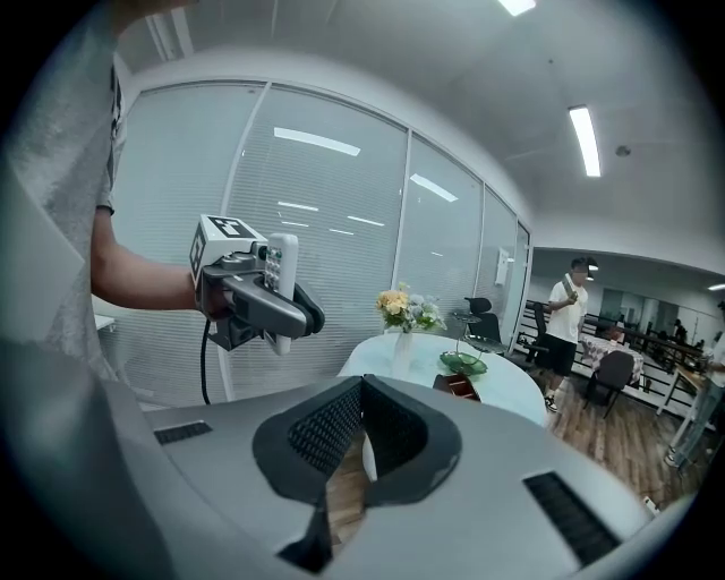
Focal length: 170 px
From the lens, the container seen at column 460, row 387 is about 0.49 metres away.
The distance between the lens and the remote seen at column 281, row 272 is 0.16 metres.
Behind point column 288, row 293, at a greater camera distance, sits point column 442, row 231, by 1.21 metres.
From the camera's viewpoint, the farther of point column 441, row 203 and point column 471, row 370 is point column 441, row 203.
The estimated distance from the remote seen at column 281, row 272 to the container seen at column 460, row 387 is 0.63 metres.
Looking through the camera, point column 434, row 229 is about 1.33 metres away.
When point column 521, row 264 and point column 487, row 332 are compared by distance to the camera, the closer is point column 487, row 332.
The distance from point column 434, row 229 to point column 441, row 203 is 0.26 metres.
